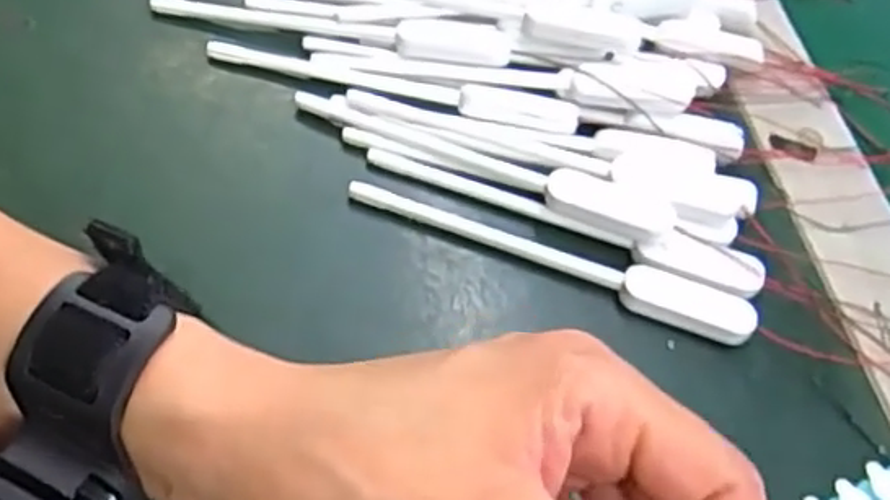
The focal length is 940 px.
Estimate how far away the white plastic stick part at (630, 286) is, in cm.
32.7
